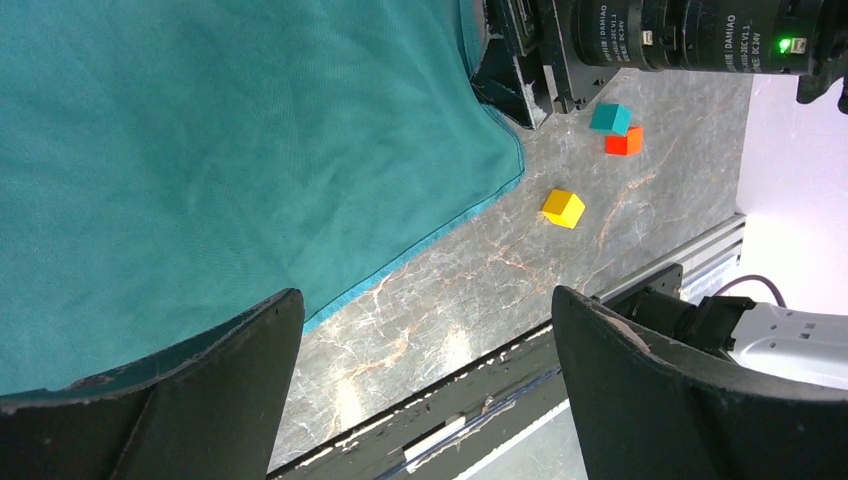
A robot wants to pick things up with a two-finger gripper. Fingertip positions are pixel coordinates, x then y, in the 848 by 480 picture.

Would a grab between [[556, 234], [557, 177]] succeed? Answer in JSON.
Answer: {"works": true}

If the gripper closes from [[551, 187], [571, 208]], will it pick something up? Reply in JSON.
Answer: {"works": true}

